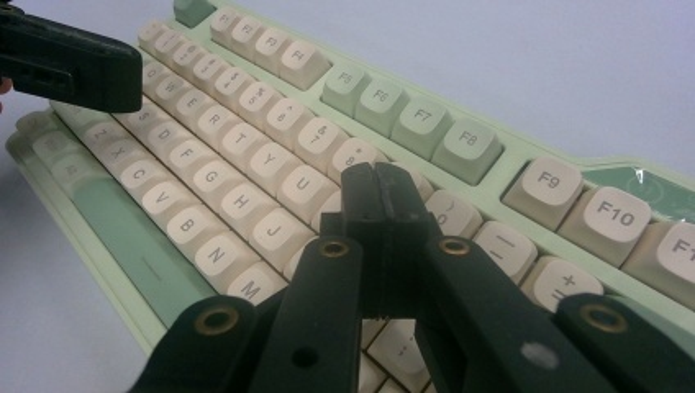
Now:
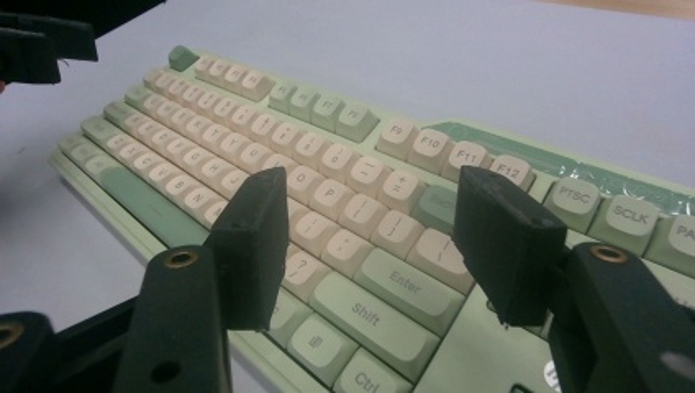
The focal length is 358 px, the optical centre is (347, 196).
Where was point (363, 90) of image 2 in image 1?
[445, 76]
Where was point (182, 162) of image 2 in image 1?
[193, 185]
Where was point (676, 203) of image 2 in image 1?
out of view
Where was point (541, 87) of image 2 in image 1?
out of view
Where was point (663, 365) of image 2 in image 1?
on the gripper
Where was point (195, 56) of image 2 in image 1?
[211, 6]
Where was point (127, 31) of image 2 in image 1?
out of view
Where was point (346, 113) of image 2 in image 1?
[457, 135]
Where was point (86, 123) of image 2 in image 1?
hidden
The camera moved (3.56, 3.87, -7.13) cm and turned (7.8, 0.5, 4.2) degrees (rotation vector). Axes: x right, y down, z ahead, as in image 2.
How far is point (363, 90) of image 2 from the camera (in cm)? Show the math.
Same point in image 1: (445, 76)
Lens distortion: small
Corrected for the turn = (445, 76) rotated by (-7.8, -0.5, -4.2) degrees = (431, 122)
Disparity in x = 431 − 363 = 68 px
Pixels from centre = 431 − 347 = 84 px
Depth = (focal length × move right − pixels from centre × move ahead) ÷ disparity = (358 × 3.56 − 84 × (-7.13)) ÷ 68 = (1274.48 − (-598.92)) ÷ 68 = 1873.4 ÷ 68 = 27.6 cm
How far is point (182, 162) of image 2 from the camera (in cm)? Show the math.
Same point in image 1: (193, 185)
Lens distortion: small
Corrected for the turn = (193, 185) rotated by (-7.8, -0.5, -4.2) degrees = (190, 245)
Disparity in y = 245 − 162 = 83 px
Pixels from centre = 245 − 196 = 49 px
Depth = (focal length × move down − pixels from centre × move ahead) ÷ disparity = (358 × 3.87 − 49 × (-7.13)) ÷ 83 = (1385.46 − (-349.37)) ÷ 83 = 1734.83 ÷ 83 = 20.9 cm
